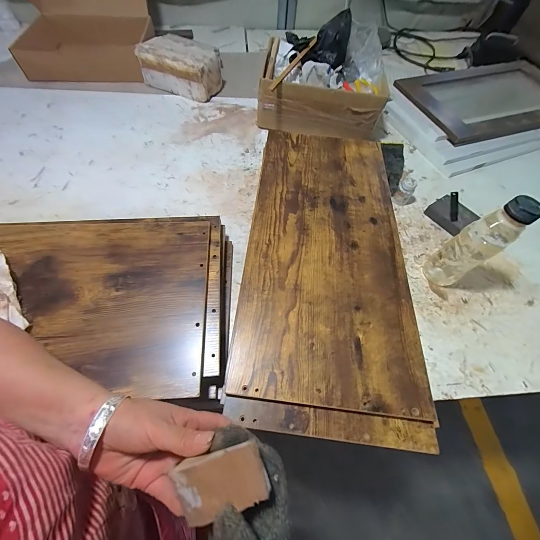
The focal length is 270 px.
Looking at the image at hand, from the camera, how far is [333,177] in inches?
22.68

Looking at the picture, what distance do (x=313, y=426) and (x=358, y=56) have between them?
834 mm

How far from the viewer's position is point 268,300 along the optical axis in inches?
16.69

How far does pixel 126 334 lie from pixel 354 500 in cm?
126.8

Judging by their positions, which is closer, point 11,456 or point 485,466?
point 11,456

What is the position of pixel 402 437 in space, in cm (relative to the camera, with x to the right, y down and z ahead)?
(16.8, 21.3, 35.9)

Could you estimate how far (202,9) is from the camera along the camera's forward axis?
1029 millimetres

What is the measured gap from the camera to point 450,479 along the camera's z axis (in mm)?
1127

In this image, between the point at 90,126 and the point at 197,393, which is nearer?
the point at 197,393

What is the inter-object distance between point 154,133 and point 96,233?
1.305ft

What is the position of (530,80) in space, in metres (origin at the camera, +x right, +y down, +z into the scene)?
(0.870, -0.637, 0.894)

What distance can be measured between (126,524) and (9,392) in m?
0.18

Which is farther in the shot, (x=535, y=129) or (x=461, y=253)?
(x=535, y=129)

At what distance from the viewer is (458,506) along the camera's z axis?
3.566 feet

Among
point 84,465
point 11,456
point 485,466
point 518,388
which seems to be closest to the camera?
point 11,456

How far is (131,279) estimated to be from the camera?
0.40 m

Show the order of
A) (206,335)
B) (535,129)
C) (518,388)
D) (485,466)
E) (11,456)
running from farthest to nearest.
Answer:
(485,466)
(535,129)
(518,388)
(206,335)
(11,456)

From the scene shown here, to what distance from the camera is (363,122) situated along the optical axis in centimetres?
67.6

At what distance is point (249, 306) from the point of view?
0.42m

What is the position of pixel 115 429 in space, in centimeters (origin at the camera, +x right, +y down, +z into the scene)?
(-13.3, 13.6, 23.0)

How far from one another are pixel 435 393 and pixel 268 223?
0.39 m

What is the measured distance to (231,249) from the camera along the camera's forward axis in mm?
520

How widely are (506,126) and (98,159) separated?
1.10m
